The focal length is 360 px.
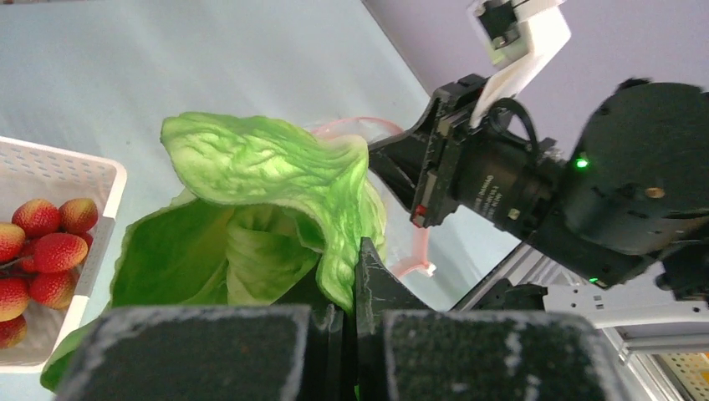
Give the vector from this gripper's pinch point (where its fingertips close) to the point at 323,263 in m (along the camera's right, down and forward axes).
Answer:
(-0.007, -0.002, -0.054)

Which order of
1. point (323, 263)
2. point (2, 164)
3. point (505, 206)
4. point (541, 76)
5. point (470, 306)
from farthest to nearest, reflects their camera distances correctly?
point (541, 76) → point (470, 306) → point (2, 164) → point (505, 206) → point (323, 263)

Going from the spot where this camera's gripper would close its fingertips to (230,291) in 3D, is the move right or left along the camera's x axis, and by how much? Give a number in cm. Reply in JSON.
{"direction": "left", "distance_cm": 5.0}

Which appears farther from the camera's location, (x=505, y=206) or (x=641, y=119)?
(x=505, y=206)

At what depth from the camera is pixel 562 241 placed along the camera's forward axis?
0.20 meters

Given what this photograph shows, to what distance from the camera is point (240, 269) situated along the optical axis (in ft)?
0.47

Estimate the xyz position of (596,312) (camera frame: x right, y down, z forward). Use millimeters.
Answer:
(295, 138, 439)

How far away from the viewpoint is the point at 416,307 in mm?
80

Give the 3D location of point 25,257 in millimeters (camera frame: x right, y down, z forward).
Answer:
(-310, 53, 333)

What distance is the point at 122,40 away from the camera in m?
0.54

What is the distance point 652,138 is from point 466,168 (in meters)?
0.10

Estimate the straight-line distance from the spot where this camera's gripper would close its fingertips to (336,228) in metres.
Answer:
0.04

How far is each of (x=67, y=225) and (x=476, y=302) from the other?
0.59 m

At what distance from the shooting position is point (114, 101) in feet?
1.64

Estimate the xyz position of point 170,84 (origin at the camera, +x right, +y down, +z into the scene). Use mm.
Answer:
(-284, -177, 545)

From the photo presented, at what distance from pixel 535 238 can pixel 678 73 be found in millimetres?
551

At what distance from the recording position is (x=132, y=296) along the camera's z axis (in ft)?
0.43

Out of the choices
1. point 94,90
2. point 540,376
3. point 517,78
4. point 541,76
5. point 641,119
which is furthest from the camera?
point 541,76

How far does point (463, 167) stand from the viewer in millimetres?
225

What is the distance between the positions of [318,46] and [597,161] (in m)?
0.67

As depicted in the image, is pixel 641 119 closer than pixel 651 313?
Yes

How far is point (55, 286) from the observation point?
33.3 cm

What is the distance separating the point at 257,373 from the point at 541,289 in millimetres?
552

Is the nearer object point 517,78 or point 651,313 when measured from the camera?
point 517,78

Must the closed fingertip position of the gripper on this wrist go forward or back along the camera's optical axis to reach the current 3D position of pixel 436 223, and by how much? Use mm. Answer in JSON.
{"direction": "forward", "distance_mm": 104}

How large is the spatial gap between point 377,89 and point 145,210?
0.48m

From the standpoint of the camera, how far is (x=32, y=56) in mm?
475
